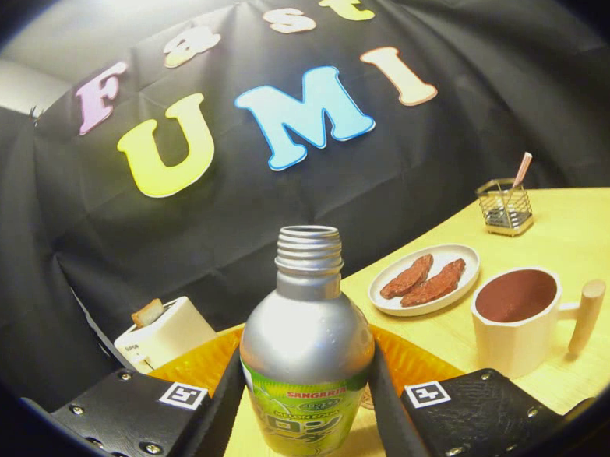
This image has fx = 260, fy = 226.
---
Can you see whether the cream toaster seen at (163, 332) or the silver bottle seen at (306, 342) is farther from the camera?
The cream toaster
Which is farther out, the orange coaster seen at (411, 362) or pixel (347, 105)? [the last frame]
Pixel (347, 105)
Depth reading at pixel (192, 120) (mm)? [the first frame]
599 mm
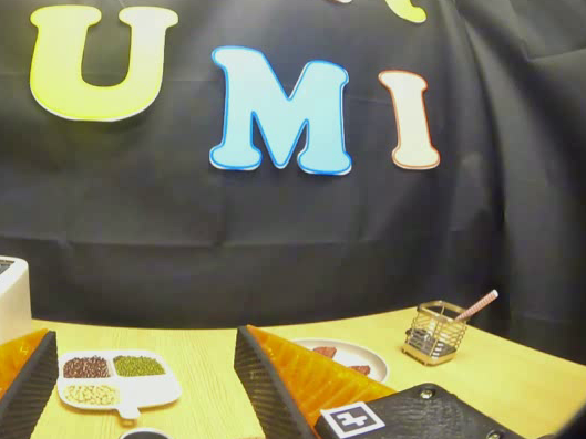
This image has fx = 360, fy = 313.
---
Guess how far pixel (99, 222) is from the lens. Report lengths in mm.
565 mm
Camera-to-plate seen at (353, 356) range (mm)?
503 mm
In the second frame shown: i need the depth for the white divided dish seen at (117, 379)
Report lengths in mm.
328 mm
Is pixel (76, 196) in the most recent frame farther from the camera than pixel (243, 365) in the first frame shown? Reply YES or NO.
YES
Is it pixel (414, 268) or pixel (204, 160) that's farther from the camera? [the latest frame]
Pixel (414, 268)
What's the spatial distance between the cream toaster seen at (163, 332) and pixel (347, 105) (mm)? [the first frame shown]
726 mm
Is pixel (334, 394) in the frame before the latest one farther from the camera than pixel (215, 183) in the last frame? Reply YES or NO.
NO
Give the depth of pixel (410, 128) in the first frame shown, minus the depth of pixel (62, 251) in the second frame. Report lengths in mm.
102 mm
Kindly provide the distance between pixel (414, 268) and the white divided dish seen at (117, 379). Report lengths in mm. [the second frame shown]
758 mm
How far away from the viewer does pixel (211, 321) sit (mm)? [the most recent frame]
662 mm
